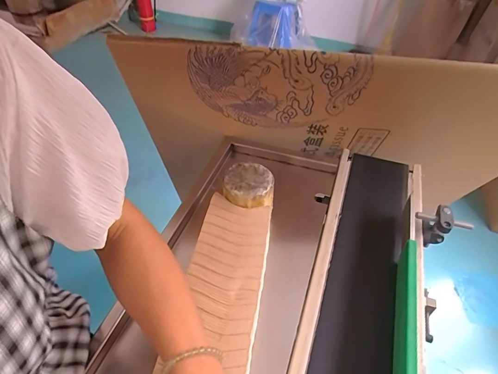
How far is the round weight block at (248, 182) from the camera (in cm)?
53.3
